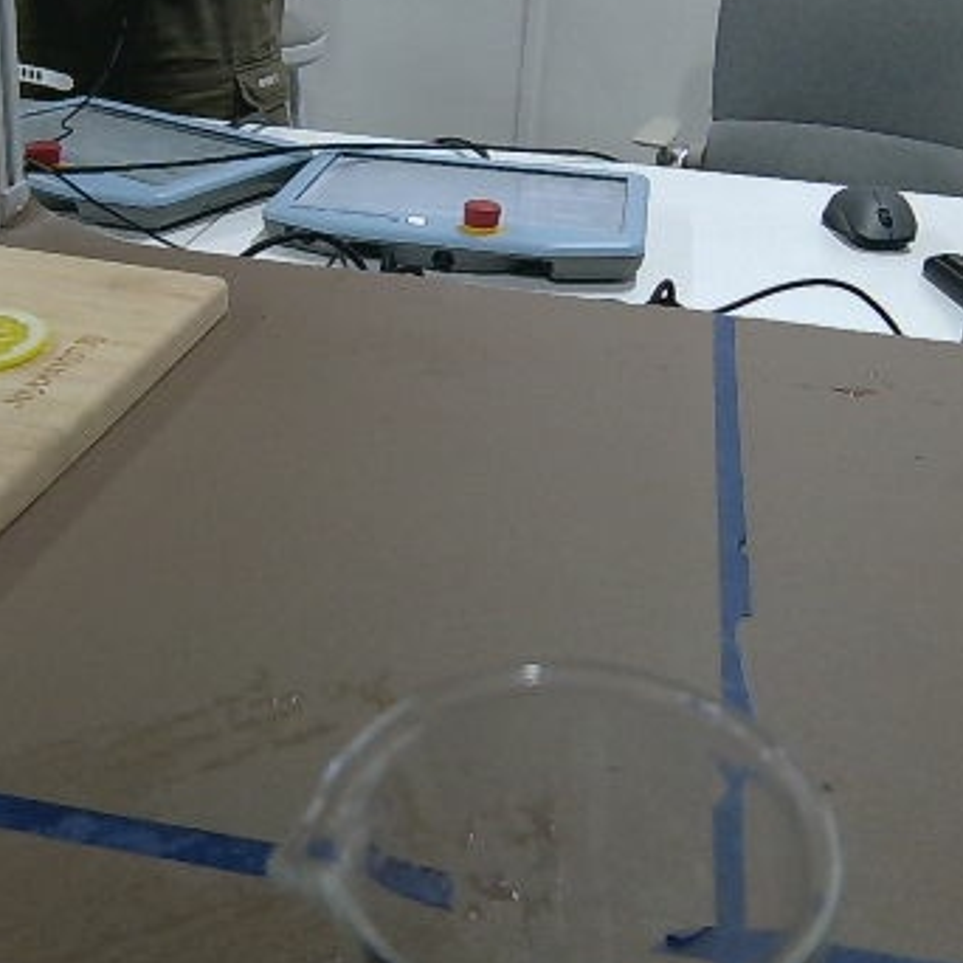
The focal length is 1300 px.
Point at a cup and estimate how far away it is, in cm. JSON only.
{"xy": [544, 837], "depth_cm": 30.9}
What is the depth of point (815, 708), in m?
0.369
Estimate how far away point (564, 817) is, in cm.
31.6
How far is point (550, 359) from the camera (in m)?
0.587
